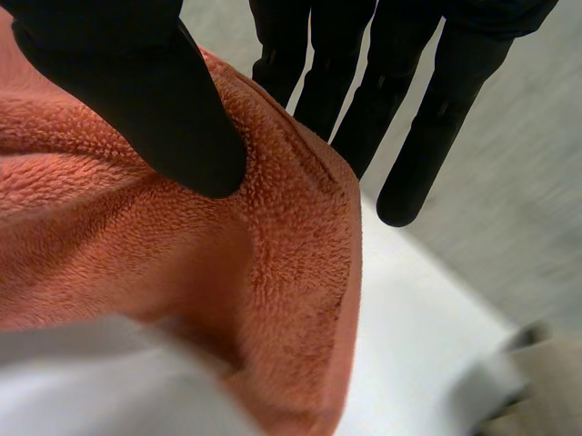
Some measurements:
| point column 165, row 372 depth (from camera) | 20 cm. |
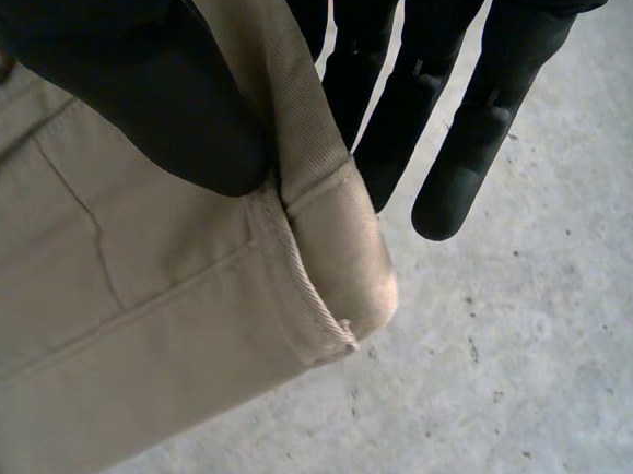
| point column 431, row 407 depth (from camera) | 63 cm. |
